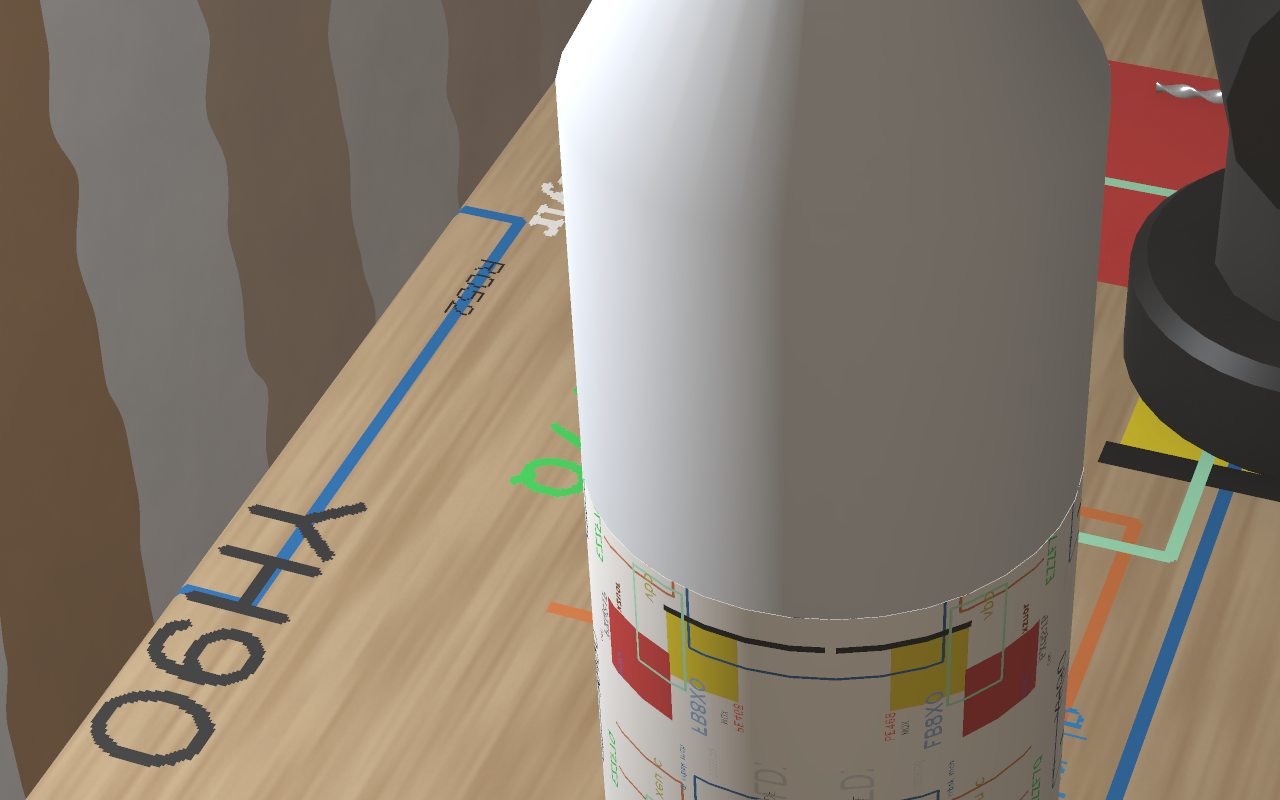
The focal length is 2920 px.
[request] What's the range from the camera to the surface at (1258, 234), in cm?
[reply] Estimated at 71.6 cm.
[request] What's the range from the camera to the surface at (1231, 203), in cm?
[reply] Estimated at 72.4 cm.
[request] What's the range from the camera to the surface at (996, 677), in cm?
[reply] Estimated at 50.0 cm.
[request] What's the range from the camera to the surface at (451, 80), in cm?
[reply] Estimated at 154.3 cm.
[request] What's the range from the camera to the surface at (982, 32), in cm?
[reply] Estimated at 42.9 cm.
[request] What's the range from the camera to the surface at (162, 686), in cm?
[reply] Estimated at 69.2 cm.
